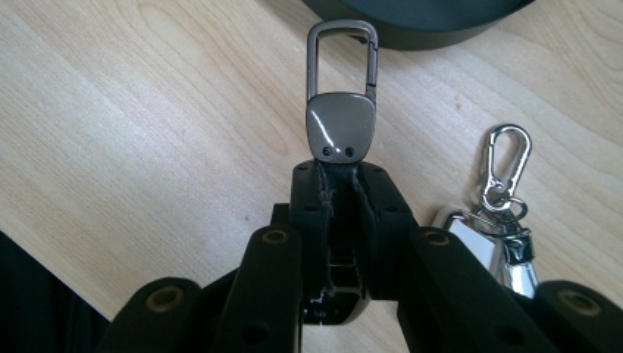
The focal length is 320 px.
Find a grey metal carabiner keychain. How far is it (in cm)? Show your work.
Location: (340, 116)
Endpoints: (340, 162), (343, 20)
Apparent span = sqrt((343 - 340)**2 + (162 - 20)**2) = 142 px
Actual span ~ 4.5 cm
Distance = focal length * actual span / apparent span = 320 * 4.5 / 142 = 10.1 cm
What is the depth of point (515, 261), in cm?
16.2
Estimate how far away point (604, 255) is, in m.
0.174
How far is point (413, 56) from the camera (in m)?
0.163
